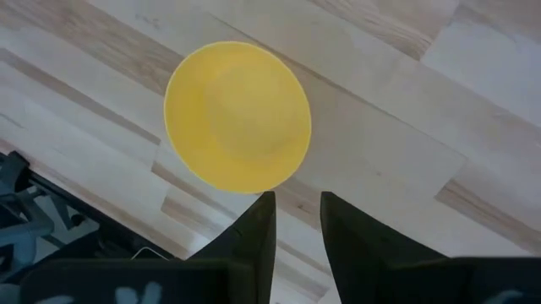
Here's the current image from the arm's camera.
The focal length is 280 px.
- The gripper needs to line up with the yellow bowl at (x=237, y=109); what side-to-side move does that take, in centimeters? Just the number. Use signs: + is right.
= -4.0
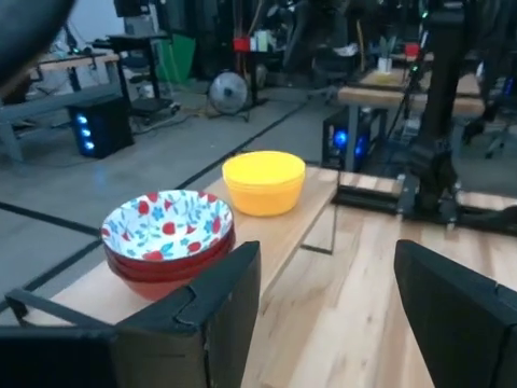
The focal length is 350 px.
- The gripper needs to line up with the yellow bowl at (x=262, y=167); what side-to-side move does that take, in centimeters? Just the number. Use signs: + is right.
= -6.8
